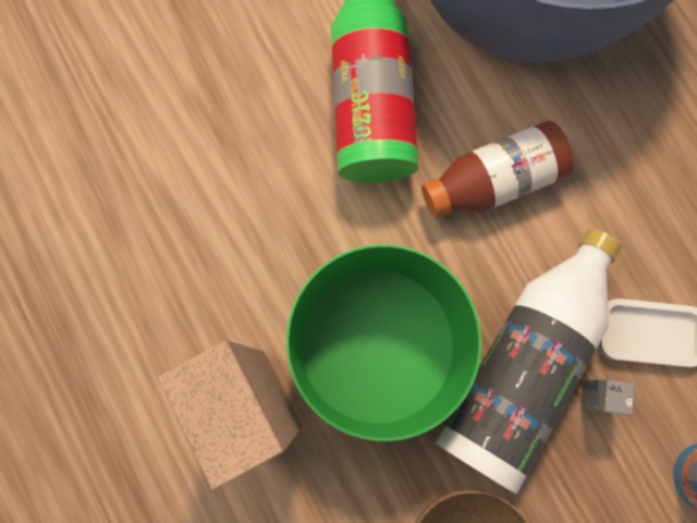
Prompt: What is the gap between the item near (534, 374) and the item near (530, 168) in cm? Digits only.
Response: 4.8

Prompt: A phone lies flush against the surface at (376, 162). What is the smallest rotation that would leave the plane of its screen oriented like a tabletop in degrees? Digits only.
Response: 88

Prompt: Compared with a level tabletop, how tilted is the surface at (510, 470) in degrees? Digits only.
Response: 26

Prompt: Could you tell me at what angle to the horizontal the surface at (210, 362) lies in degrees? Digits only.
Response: 0

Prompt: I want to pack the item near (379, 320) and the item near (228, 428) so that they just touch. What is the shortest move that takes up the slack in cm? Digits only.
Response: 1.6

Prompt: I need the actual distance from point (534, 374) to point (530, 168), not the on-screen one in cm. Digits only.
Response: 16.4

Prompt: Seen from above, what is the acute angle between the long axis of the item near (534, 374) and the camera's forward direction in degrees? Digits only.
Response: 28

